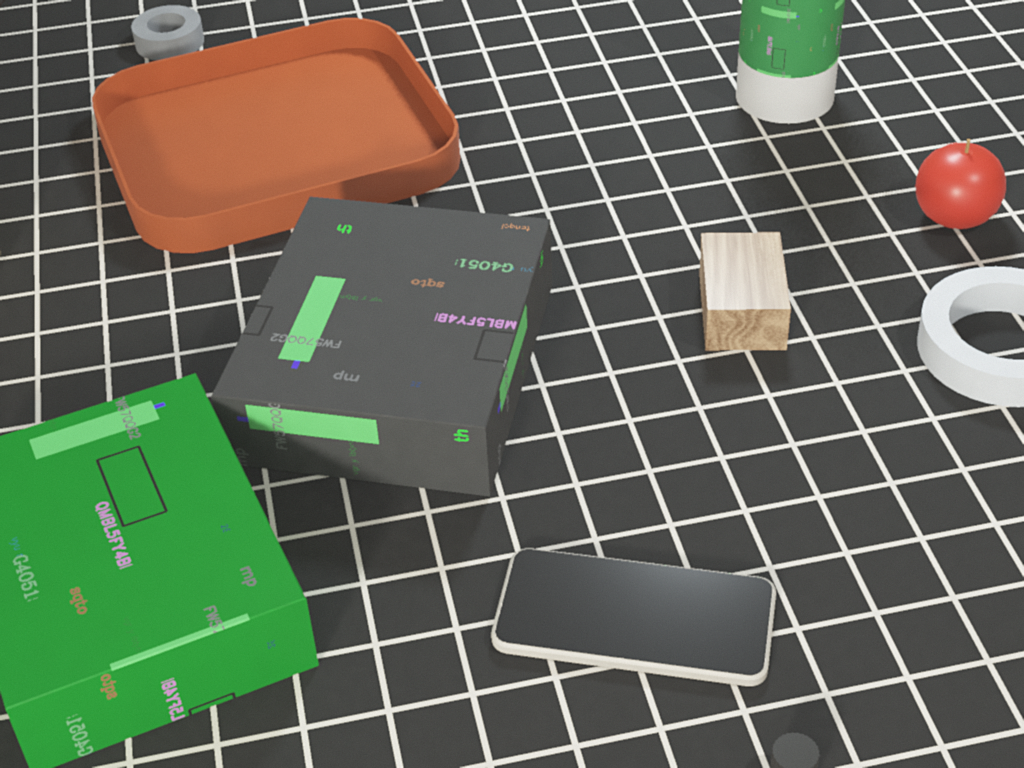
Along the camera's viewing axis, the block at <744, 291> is 106.5 centimetres out.
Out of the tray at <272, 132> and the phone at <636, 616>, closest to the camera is the phone.
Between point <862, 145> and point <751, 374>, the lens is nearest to point <751, 374>.
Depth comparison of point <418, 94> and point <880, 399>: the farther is point <418, 94>.
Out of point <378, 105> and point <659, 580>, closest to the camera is point <659, 580>.
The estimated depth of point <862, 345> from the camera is 107.4 centimetres.
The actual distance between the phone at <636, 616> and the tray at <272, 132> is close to 55.3 centimetres.
